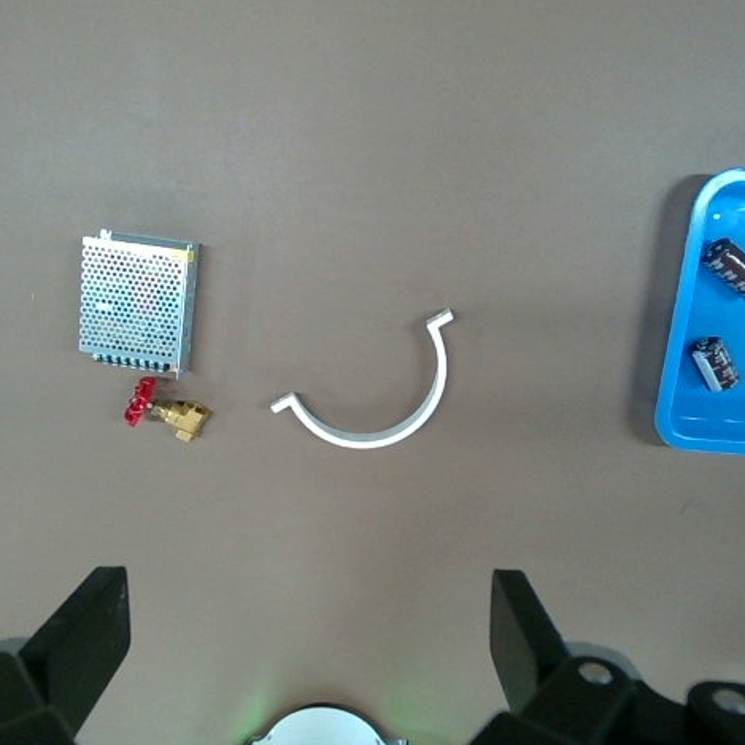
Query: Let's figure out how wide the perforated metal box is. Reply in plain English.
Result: Probably around 10.5 centimeters.
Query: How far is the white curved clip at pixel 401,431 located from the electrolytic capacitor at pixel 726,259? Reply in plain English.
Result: approx 33.7 centimeters
